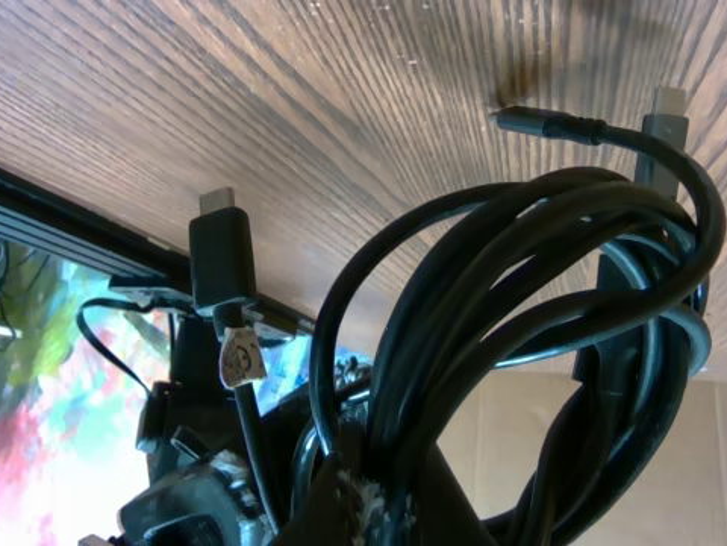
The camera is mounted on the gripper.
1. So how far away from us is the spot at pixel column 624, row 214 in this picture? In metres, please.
0.092
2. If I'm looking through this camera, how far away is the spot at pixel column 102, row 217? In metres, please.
0.323
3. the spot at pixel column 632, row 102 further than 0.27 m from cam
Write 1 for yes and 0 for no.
0
